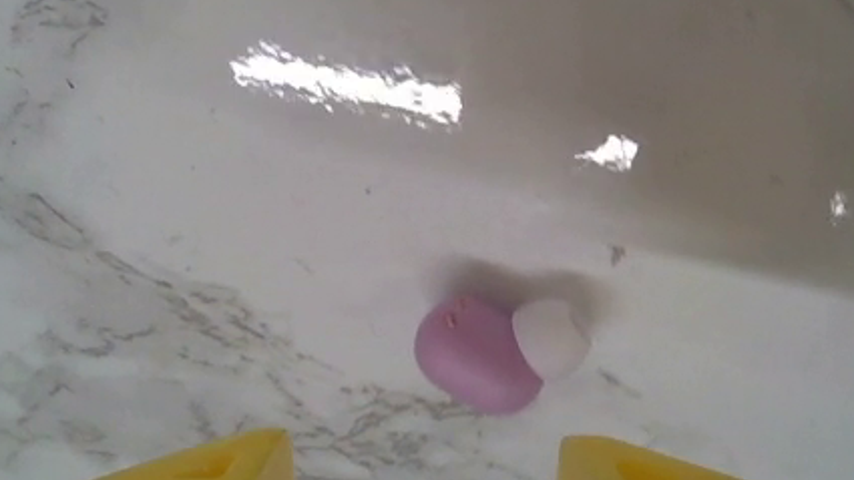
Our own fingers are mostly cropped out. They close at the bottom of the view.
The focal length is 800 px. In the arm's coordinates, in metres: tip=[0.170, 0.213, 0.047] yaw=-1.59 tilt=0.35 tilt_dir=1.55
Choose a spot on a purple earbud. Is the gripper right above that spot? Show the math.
Purple earbud: at (483, 354)
Spot straight below the gripper: (511, 284)
Offset right in the image ≈ -0.002 m
Offset up in the image ≈ -0.009 m
Image right, in the arm's axes = (cos(yaw), sin(yaw)) = (cos(-1.59), sin(-1.59)) = (-0.019, -1.000)
Image up, in the arm's axes = (-sin(yaw), cos(yaw)) = (1.000, -0.019)
Move = offset right * image right + offset up * image up = -0.002 * (-0.019, -1.000) + (-0.009) * (1.000, -0.019) = (-0.009, 0.002) m
New position = tip + move = (0.170, 0.213) + (-0.009, 0.002) = (0.161, 0.215) m
Distance to move = sqrt((-0.009)^2 + 0.002^2) = 0.009 m
Lined up (within 0.02 m)? 0.009 < 0.02, so yes
